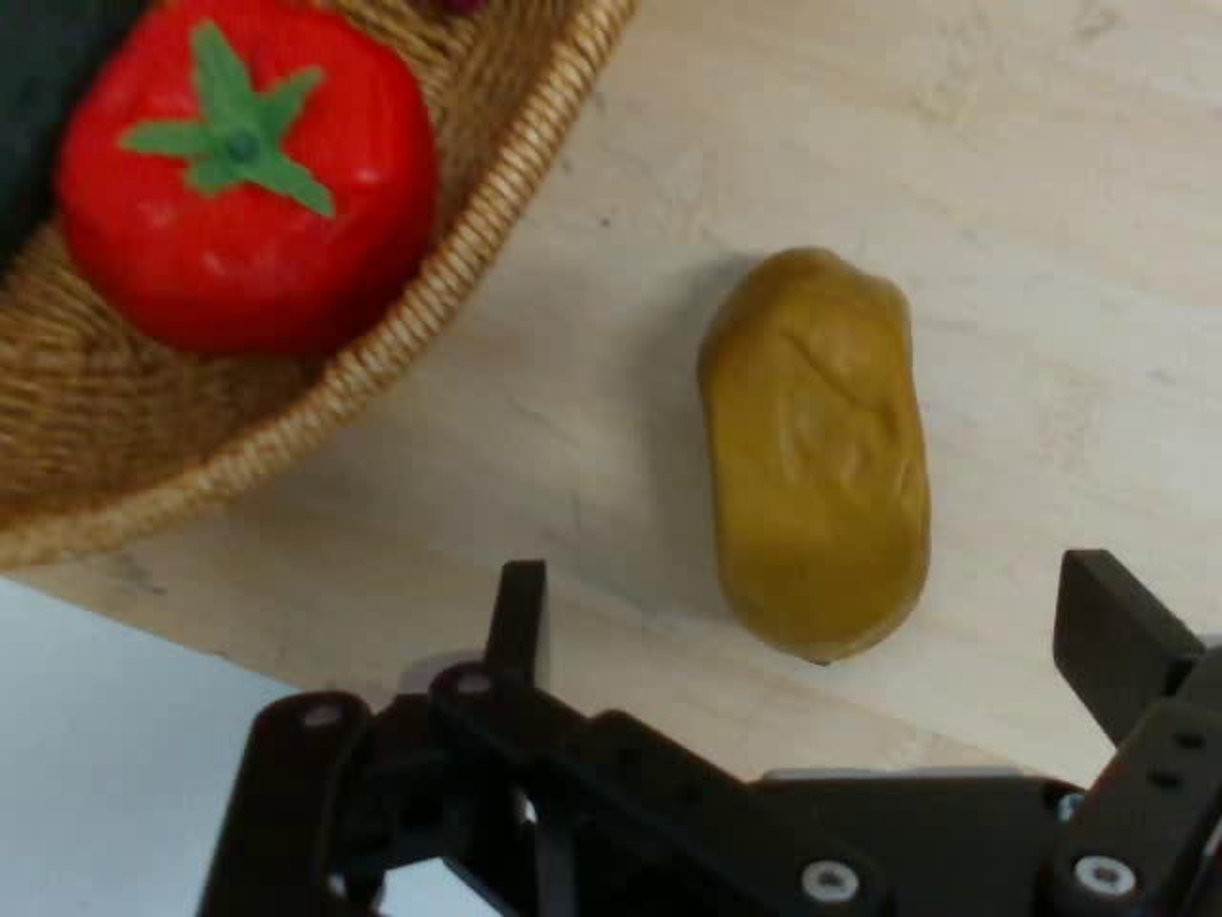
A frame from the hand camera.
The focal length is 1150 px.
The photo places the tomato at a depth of 23 cm.
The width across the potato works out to 4 cm.
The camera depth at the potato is 24 cm.
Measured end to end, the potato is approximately 9 cm.
